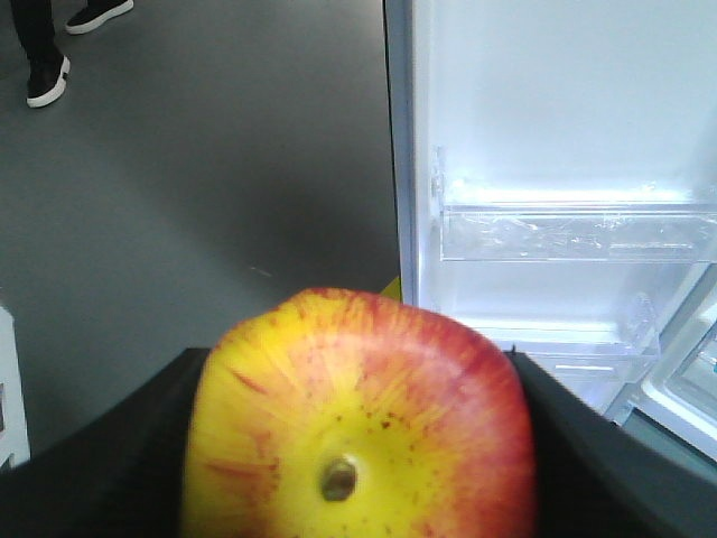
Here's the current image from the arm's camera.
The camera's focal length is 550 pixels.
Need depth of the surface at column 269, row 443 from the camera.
Roughly 86 millimetres.

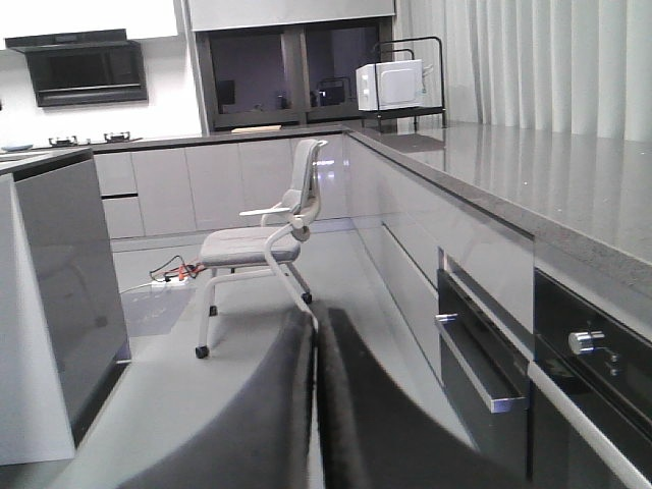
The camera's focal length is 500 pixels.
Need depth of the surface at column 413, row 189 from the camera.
Roughly 1657 millimetres.

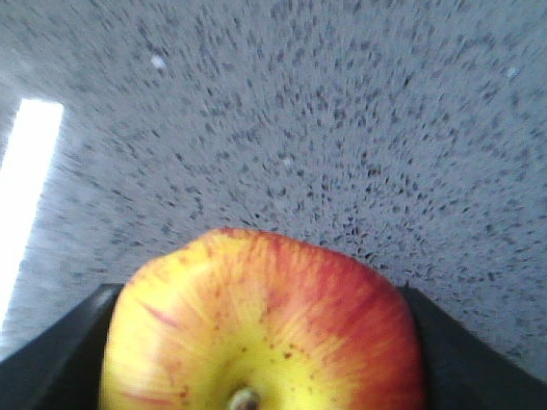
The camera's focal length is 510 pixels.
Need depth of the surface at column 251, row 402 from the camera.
Roughly 97 millimetres.

